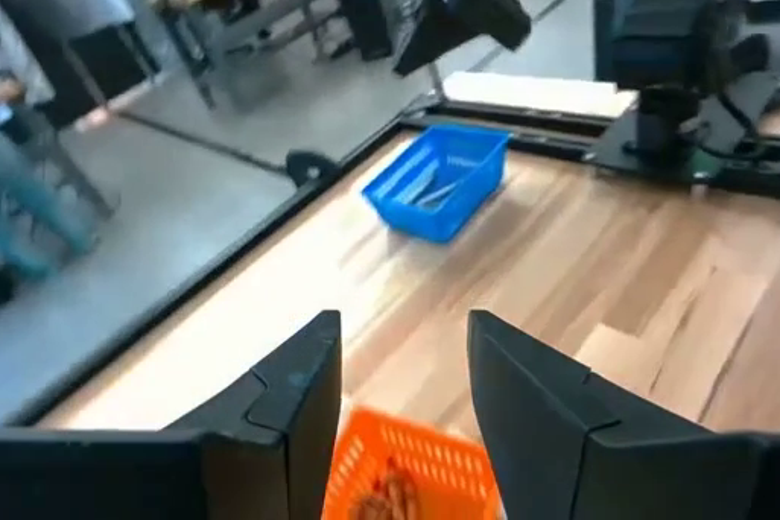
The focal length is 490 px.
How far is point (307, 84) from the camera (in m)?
3.640
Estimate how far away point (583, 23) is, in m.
2.926
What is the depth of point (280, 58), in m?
4.262
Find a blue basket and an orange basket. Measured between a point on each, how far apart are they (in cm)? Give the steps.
Blue basket: pixel (431, 187), depth ≈ 62.8 cm
Orange basket: pixel (444, 461), depth ≈ 32.5 cm
Difference in the image plane ≈ 22.2 cm
Depth difference = 62.8 − 32.5 = 30.3 cm
Distance = √(difference in the image plane² + depth difference²) = √(22.2² + 30.3²) = 37.6 cm
